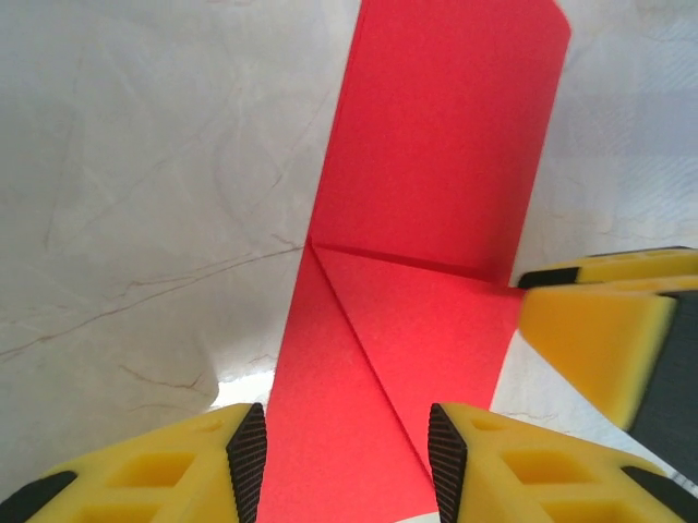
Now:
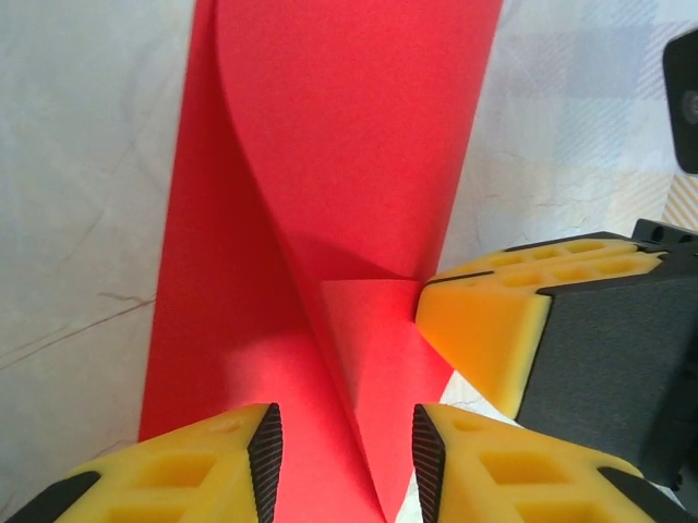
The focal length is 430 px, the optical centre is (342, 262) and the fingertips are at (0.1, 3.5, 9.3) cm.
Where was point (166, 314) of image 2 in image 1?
[309, 260]
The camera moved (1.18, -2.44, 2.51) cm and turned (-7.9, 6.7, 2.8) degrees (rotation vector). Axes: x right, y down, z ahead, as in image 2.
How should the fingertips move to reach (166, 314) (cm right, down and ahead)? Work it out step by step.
Same point in image 1: (309, 260)
Lens distortion: small
With the camera's turn undone = (309, 260) rotated by (7.9, -6.7, -2.8) degrees = (256, 203)
Shift in y = 203 - 314 = -111 px
Pixels from centre = 203 - 262 = -59 px
Depth = (focal length * move down - pixels from centre * move ahead) / shift = (430 * (-2.44) - (-59) * 2.51) / (-111) = (-1049.2 - (-148.09)) / (-111) = -901.11 / (-111) = 8.1 cm
Right of the camera = (x - centre x) * depth / focal length = (166 - 342) * 8.1 / 430 = -3.3 cm
Down from the camera = (y - centre y) * depth / focal length = (314 - 262) * 8.1 / 430 = 1.0 cm
Offset = (right, down, depth) - fingertips = (-3.3, 1.0, 8.1) - (0.1, 3.5, 9.3) = (-3.4, -2.5, -1.2) cm
Between the fingers? no
